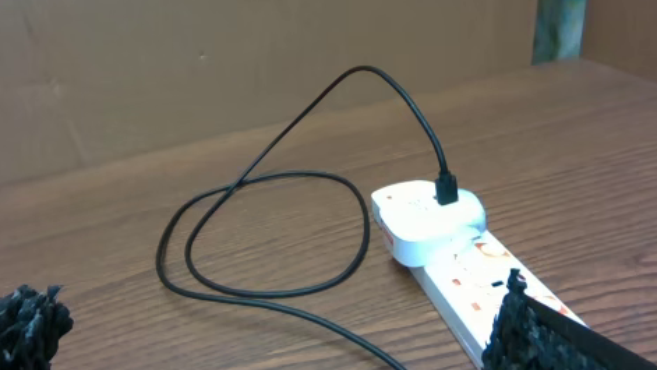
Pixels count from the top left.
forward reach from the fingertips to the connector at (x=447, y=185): 20.2 centimeters.
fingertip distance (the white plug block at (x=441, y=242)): 24.1 centimeters.
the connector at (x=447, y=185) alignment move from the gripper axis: Right by 11.5 centimeters, down by 8.2 centimeters.
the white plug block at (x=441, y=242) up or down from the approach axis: Down.
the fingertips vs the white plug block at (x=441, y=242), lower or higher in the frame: Lower.
